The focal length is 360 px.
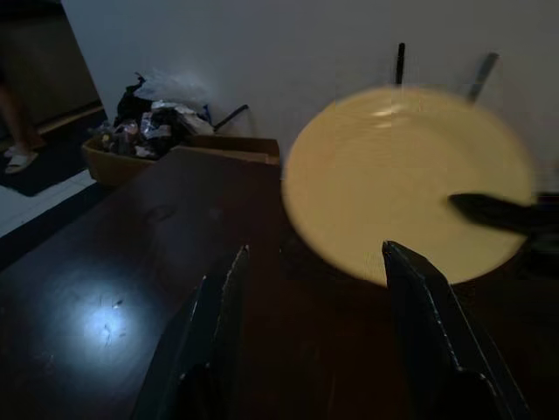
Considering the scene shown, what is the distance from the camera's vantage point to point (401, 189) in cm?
30.4

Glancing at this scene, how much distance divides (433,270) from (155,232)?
17.70 inches

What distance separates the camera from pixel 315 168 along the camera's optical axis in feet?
1.026

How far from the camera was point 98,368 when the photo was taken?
32.0cm

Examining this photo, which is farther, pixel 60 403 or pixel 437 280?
pixel 60 403

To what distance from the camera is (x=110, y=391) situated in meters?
0.301

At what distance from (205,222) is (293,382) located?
0.849ft

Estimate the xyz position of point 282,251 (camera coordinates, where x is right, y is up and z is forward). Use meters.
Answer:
(0.000, -0.051, 0.430)

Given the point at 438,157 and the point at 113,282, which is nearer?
the point at 438,157

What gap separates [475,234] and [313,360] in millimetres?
172

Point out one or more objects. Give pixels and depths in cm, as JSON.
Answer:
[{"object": "yellow plate", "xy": [407, 178], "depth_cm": 30.8}]

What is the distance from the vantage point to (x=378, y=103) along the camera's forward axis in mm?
332

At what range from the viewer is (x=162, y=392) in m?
0.061

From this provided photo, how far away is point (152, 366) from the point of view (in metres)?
0.069

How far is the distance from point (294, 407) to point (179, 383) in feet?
0.847

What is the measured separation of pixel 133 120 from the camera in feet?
4.539

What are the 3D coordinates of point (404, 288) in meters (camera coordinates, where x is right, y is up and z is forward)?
(0.031, -0.020, 0.090)

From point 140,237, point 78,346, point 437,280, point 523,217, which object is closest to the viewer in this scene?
point 437,280
